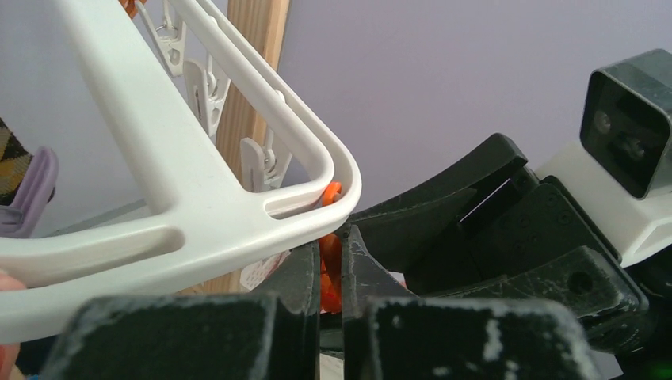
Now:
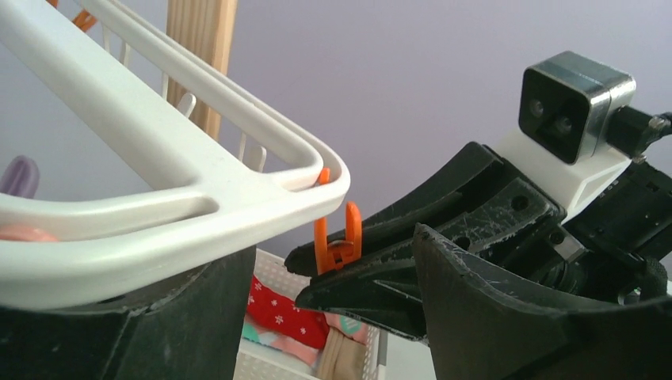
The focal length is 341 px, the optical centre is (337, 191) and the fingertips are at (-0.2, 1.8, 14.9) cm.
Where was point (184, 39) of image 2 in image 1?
[242, 11]
